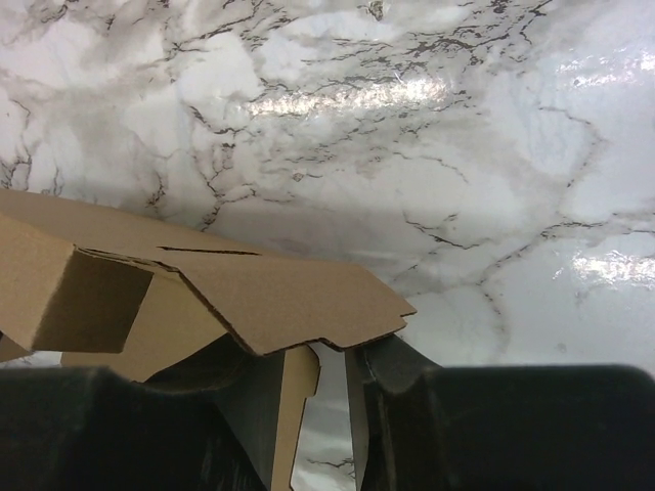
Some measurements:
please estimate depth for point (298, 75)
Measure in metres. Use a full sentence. The estimated depth of point (298, 75) from the camera is 0.162 meters.
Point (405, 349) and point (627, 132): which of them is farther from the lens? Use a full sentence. In terms of distance to the camera, between point (405, 349) and point (627, 132) the larger belongs to point (627, 132).
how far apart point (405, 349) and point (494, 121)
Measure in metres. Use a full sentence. The distance from point (405, 349) to point (494, 121) is 0.092 meters.
